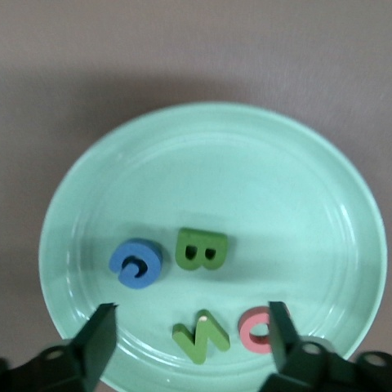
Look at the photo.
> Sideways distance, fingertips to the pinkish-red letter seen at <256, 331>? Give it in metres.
0.041 right
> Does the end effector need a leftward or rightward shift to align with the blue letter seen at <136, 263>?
left
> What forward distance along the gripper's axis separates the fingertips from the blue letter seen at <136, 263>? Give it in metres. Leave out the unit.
0.035
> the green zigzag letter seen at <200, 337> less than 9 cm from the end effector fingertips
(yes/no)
yes
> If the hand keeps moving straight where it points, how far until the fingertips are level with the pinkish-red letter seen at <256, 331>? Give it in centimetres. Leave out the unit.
4.4
